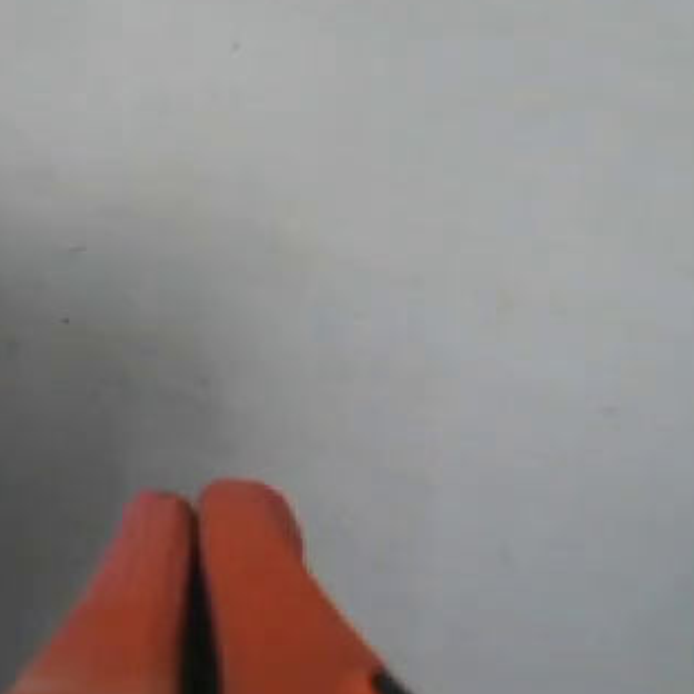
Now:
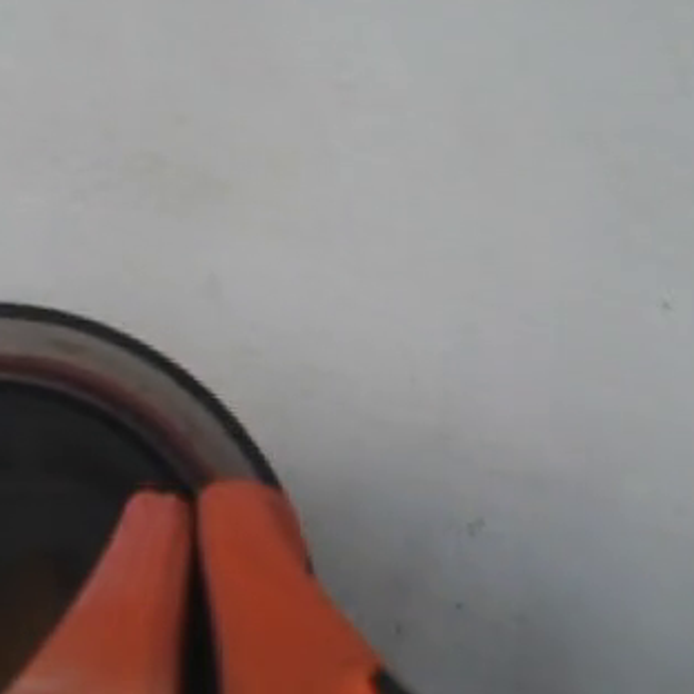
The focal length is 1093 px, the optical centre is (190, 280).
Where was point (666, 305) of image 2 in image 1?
[263, 55]
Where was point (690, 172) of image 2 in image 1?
out of view
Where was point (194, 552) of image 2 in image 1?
on the gripper
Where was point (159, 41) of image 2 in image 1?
out of view
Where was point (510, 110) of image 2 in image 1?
out of view
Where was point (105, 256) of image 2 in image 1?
out of view
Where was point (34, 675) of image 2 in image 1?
on the gripper
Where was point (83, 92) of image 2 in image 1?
out of view
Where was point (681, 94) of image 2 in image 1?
out of view
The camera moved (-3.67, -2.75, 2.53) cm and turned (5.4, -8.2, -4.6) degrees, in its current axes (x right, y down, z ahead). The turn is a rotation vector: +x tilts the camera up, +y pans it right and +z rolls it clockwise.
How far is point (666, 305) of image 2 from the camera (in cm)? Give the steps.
In image 1: (263, 55)
Lens distortion: small
With the camera's turn undone = (263, 55) rotated by (-5.4, 8.2, 4.6) degrees = (434, 170)
Disparity in x = 434 - 666 = -232 px
Pixels from centre = 434 - 190 = 244 px
Depth = (focal length * move right - pixels from centre * move ahead) / disparity = (1093 * (-3.67) - 244 * 2.53) / (-232) = (-4011.31 - 617.32) / (-232) = -4628.63 / (-232) = 20.0 cm
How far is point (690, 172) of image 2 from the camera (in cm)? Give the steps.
In image 1: out of view, so can't triangulate
Depth by eye ~ 20.9 cm
